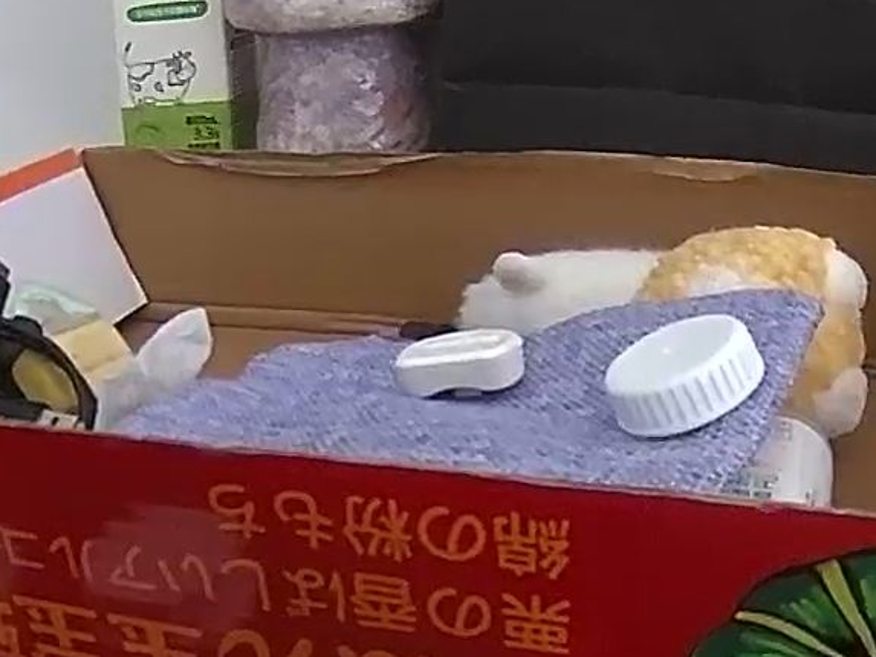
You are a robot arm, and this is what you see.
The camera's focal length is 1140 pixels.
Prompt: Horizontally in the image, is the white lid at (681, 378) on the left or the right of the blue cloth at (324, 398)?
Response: right

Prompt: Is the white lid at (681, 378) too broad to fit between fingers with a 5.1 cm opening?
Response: no

